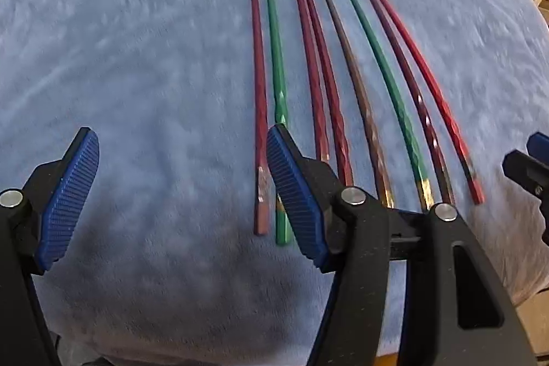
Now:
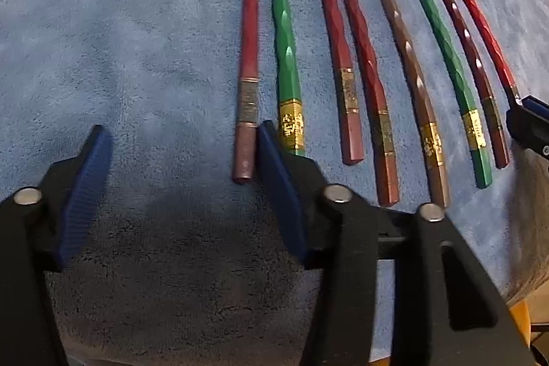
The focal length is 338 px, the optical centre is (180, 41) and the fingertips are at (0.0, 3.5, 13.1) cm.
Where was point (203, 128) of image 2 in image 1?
[226, 198]
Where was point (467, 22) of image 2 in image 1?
[430, 110]
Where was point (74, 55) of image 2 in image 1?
[138, 146]
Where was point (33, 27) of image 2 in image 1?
[104, 123]
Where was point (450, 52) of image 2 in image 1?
[410, 137]
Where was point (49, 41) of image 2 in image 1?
[117, 135]
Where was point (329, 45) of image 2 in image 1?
[315, 138]
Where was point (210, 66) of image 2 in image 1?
[231, 155]
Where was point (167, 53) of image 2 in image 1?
[202, 146]
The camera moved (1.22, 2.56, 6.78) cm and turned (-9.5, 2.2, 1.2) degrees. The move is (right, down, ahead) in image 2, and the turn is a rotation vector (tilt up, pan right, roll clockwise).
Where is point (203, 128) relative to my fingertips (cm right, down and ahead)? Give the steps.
In image 1: (226, 198)
Lens distortion: too large to triangulate
Estimated depth: about 12.3 cm
Right of the camera = (x - centre x) * depth / focal length = (203 - 180) * 12.3 / 338 = 0.8 cm
Down from the camera = (y - centre y) * depth / focal length = (128 - 41) * 12.3 / 338 = 3.2 cm
From the fingertips = (right, down, depth) - fingertips = (0.8, 3.2, 12.3) - (0.0, 3.5, 13.1) = (0.8, -0.3, -0.8) cm
Would the fingertips close on that exact spot? yes
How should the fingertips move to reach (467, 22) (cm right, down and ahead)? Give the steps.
In image 1: (430, 110)
Lens distortion: too large to triangulate
Estimated depth: about 15.1 cm
Right of the camera: about 17.6 cm
Down from the camera: about -1.2 cm
From the fingertips = (right, down, depth) - fingertips = (17.6, -1.2, 15.1) - (0.0, 3.5, 13.1) = (17.6, -4.7, 2.0) cm
Would the fingertips close on that exact spot? no
